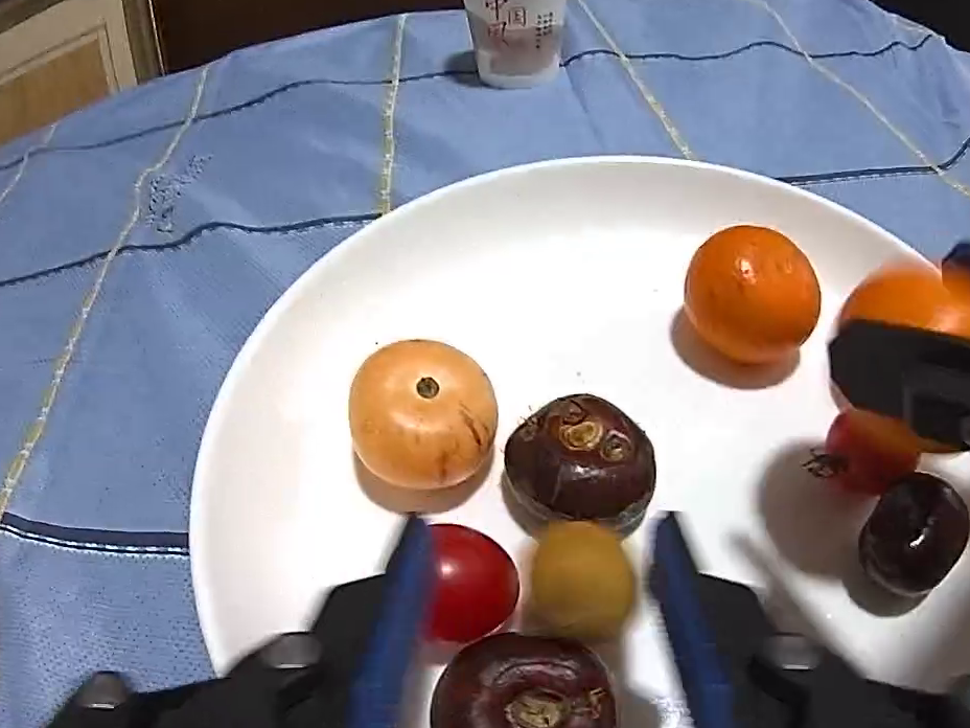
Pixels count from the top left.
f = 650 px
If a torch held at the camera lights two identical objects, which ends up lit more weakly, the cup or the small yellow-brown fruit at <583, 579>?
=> The cup.
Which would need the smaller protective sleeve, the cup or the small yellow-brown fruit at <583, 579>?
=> The small yellow-brown fruit.
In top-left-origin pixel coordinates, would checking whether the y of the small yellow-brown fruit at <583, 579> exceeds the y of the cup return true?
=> Yes.
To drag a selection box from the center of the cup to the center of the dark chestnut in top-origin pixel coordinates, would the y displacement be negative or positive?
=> Positive.
